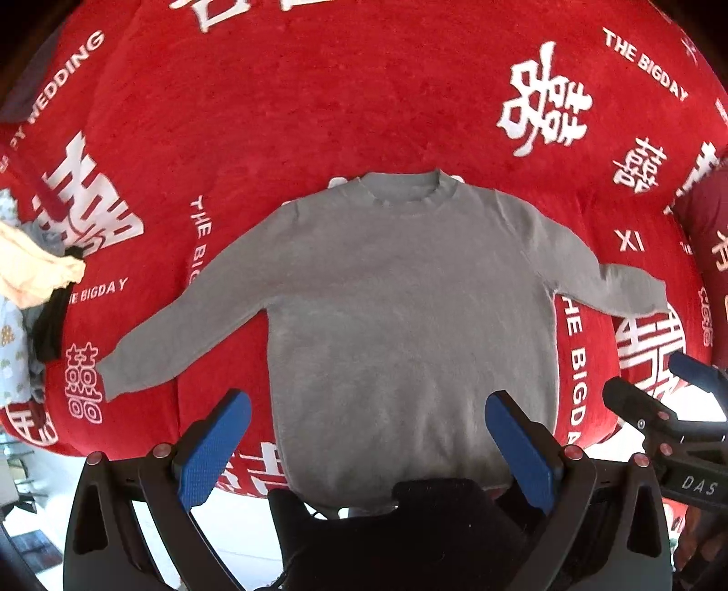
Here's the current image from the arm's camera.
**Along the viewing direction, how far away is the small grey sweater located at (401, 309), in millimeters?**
384

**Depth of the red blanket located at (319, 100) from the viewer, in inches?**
11.7

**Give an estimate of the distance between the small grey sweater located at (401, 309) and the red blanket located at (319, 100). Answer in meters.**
0.312

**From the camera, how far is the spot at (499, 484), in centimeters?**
32.6

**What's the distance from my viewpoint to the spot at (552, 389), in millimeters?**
348

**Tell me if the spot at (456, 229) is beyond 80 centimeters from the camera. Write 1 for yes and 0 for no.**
0

